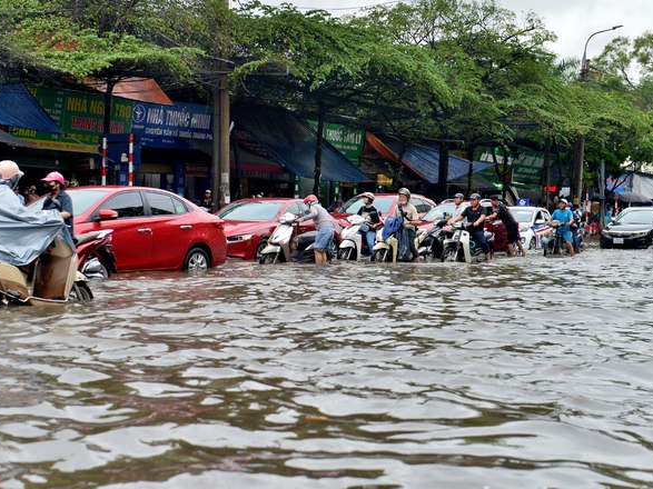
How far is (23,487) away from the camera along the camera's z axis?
11.3 ft

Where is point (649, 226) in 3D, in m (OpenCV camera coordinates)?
(10.89, -0.62, 29.82)

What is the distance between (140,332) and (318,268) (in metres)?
8.39

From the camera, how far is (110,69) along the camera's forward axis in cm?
2142

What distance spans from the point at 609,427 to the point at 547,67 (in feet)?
104

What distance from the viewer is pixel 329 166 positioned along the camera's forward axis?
3247 cm

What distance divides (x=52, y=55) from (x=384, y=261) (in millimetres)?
8756

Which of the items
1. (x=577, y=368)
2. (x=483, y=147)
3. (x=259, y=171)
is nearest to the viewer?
(x=577, y=368)

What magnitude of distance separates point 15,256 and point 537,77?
28676 millimetres

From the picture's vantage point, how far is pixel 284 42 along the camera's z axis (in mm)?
24877

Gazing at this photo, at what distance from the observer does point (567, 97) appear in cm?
3529

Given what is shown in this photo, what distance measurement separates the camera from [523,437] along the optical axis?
448cm

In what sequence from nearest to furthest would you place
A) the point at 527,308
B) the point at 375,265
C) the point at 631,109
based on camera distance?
the point at 527,308 → the point at 375,265 → the point at 631,109

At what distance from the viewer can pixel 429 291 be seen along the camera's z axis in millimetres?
11910

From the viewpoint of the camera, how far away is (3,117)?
68.3 feet

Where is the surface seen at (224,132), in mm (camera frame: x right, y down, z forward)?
(-2534, -2768, 21734)

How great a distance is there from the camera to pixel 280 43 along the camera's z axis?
25001mm

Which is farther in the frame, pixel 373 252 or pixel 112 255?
pixel 373 252

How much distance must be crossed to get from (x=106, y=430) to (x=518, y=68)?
103ft

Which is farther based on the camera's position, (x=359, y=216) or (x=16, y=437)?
(x=359, y=216)

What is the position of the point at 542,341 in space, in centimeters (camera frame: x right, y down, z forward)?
(186, 84, 761)

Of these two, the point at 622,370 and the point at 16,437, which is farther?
the point at 622,370

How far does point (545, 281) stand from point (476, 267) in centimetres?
316
